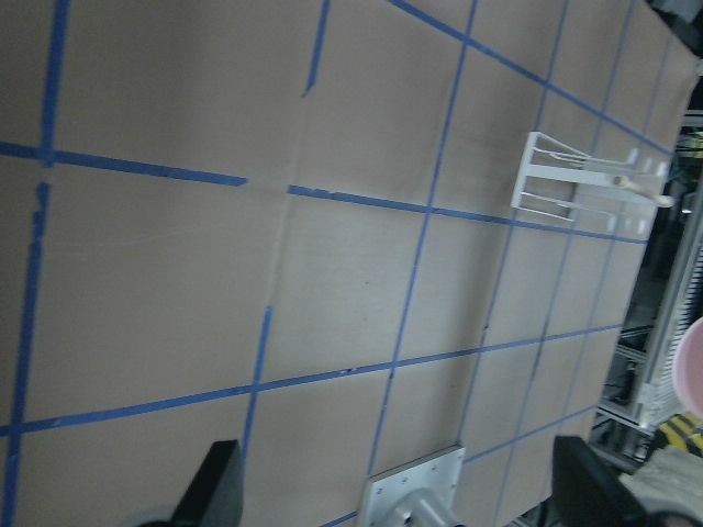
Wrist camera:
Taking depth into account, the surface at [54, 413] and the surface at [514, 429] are 36.8 in apart.
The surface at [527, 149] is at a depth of 34.1 in.
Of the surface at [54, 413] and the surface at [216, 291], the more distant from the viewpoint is the surface at [216, 291].
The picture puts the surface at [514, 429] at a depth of 44.0 in.
